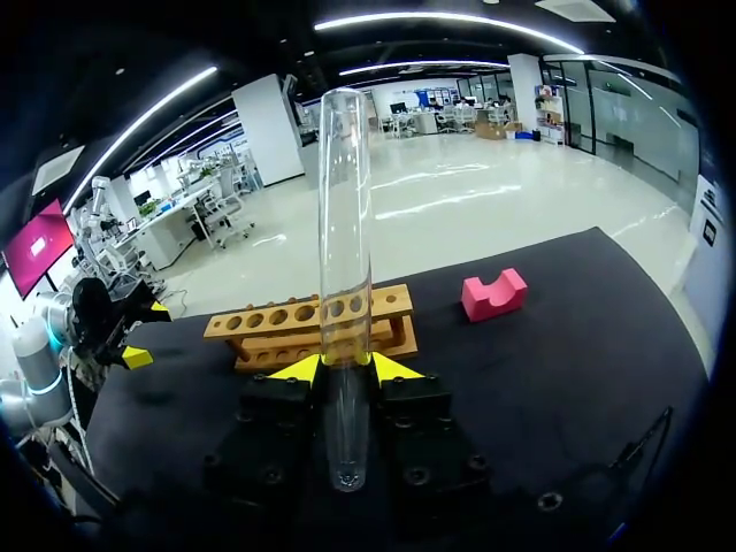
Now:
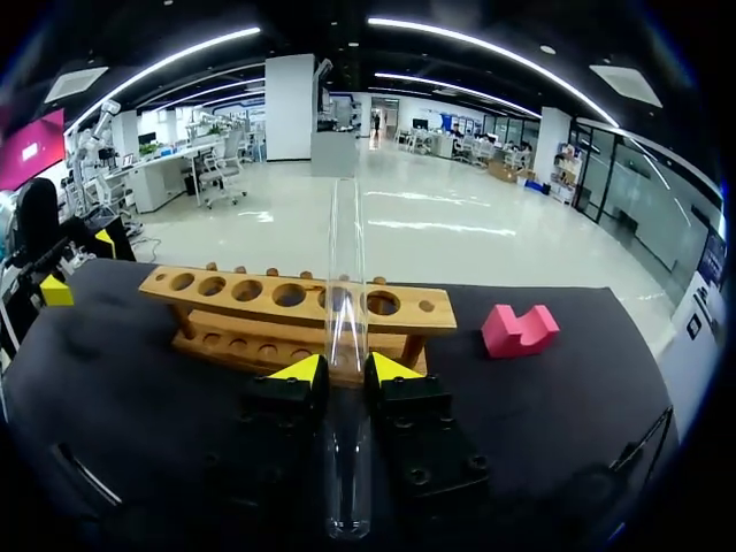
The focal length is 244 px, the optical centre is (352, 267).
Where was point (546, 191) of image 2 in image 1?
[537, 137]
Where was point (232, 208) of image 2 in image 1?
[245, 242]
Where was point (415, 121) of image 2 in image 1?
[393, 106]
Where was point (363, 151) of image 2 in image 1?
[351, 150]
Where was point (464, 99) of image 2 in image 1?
[431, 71]
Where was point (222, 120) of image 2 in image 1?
[209, 161]
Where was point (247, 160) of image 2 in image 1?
[245, 191]
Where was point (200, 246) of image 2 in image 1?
[225, 285]
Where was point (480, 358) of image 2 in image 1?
[462, 324]
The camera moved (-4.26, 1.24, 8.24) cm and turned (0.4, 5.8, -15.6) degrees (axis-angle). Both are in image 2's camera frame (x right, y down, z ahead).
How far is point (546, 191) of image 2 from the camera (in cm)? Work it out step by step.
Match in image 1: (537, 137)
Lens distortion: too large to triangulate
Estimated depth ≈ 405.4 cm
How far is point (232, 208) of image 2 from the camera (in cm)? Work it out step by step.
Match in image 1: (245, 242)
Lens distortion: too large to triangulate
Estimated depth ≈ 252.9 cm
